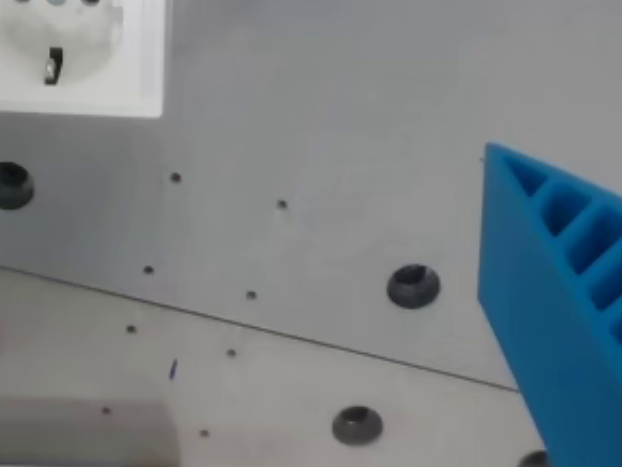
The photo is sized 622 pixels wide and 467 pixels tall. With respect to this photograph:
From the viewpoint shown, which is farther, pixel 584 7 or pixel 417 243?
pixel 417 243

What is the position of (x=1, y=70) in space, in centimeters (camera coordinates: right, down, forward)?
(-8.5, -4.5, 35.2)

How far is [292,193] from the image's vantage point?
1.403 ft

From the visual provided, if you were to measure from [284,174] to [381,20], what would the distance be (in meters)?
0.060

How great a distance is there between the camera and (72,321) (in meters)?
0.447

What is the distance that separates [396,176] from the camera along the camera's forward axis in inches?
16.80

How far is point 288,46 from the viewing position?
402 mm

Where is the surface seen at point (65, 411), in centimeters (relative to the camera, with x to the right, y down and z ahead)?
(-8.8, 6.4, 46.5)

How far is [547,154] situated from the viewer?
1.397 feet

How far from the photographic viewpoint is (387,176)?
1.399ft

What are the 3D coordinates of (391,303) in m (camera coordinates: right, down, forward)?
(0.028, 0.024, 0.451)

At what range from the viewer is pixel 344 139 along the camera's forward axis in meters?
0.419

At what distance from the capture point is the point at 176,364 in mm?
458

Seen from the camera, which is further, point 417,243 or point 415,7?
point 417,243

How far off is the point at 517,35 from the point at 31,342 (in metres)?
0.194

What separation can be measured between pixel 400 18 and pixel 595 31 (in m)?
0.060

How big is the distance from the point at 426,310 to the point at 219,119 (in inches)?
3.98

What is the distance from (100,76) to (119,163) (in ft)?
0.230

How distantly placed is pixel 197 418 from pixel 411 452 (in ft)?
0.260

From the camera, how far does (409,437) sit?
0.480m

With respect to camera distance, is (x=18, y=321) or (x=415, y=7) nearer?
(x=415, y=7)
